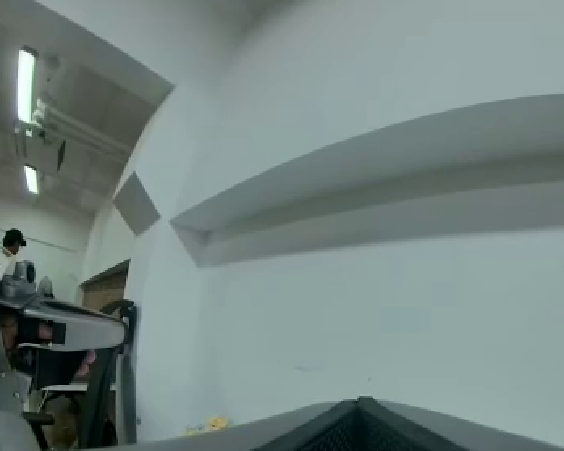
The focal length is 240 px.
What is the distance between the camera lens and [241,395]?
0.610m

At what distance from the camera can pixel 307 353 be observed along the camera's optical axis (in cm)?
51.0

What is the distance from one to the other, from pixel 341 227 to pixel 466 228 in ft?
0.923

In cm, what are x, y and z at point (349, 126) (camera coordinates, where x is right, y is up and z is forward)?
(11.7, 18.7, 44.5)

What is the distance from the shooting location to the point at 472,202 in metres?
0.378

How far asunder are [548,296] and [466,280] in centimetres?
14.6

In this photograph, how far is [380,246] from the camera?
1.584ft

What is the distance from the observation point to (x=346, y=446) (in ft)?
0.241

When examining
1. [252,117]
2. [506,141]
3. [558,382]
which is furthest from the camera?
[252,117]

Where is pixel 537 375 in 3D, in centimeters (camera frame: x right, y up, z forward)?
(37.7, -21.5, 19.0)

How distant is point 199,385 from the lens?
76.9cm

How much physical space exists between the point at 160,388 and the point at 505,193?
1.156 metres

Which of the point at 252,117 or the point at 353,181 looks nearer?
the point at 353,181

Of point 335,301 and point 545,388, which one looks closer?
point 545,388

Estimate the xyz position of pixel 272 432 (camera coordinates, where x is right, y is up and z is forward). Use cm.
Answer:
(-0.8, -7.3, 7.1)

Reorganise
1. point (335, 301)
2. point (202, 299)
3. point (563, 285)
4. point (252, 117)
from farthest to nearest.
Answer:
point (202, 299) > point (252, 117) > point (335, 301) > point (563, 285)

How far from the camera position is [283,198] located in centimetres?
69.4

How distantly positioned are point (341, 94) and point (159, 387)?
1.044m

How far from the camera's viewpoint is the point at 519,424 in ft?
0.572

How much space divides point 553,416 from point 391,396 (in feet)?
0.945

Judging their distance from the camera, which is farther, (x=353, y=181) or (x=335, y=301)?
(x=353, y=181)

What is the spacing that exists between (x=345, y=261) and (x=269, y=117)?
0.442 meters

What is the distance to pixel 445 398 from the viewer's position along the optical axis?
277mm
